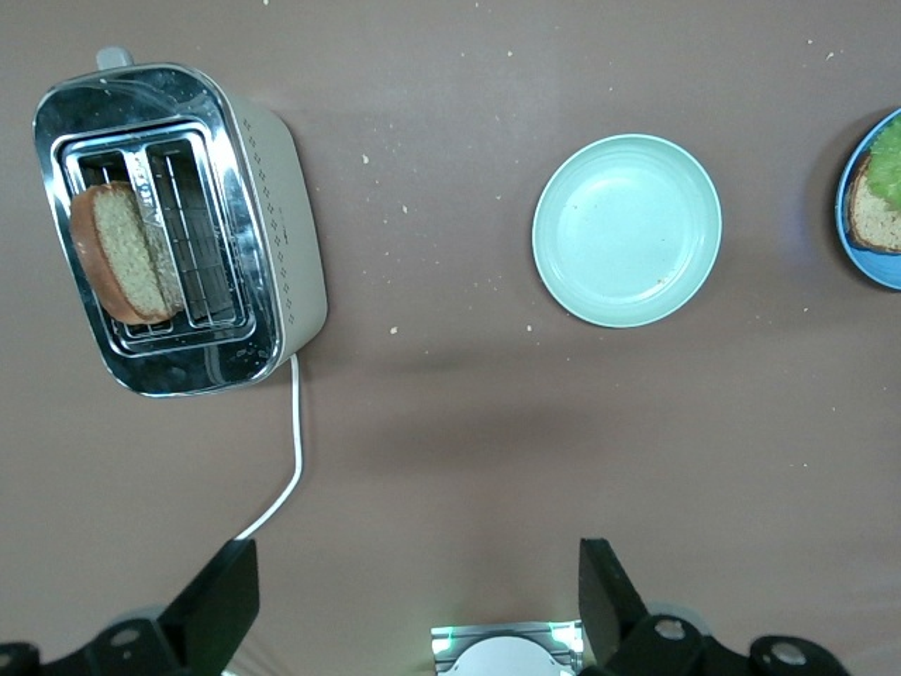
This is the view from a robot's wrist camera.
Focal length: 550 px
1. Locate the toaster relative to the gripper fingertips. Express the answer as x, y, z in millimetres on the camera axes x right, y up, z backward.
[-172, 197, -235]
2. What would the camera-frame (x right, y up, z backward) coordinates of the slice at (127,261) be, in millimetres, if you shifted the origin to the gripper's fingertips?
[-226, 122, -226]
